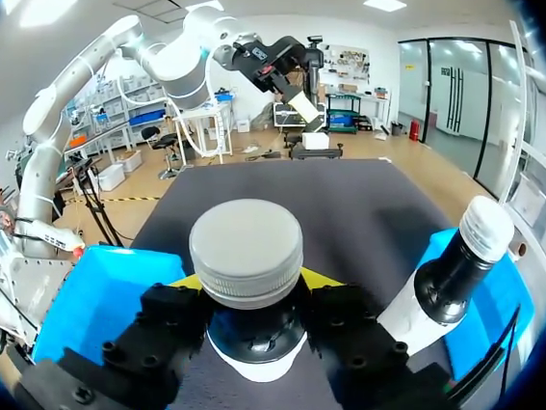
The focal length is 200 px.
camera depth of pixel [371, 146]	2.9 m
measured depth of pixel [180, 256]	0.3 m
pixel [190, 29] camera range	0.3 m
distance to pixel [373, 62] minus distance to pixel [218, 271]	3.1 m
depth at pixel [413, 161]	2.5 m
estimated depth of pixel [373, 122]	3.7 m
